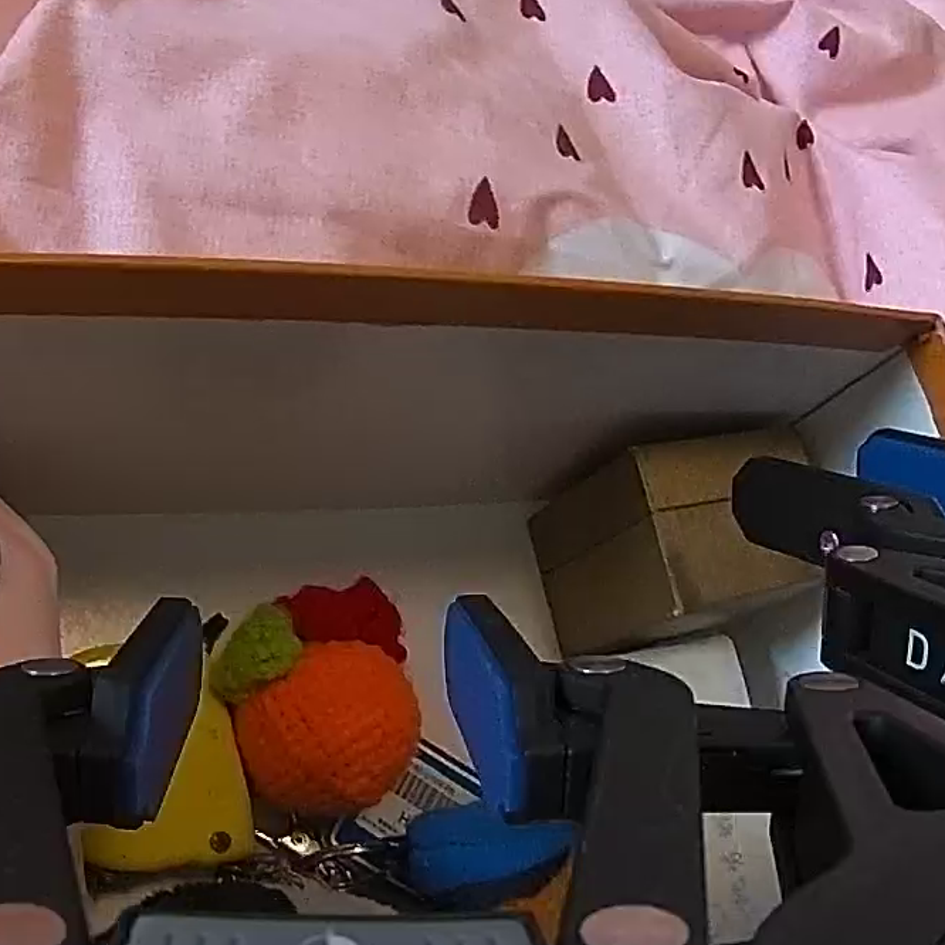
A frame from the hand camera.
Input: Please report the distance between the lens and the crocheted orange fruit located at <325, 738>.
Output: 21.5cm
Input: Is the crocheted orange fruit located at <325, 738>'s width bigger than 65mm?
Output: Nope
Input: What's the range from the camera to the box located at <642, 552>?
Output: 24.8cm
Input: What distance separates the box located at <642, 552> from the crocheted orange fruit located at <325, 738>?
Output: 9.0cm
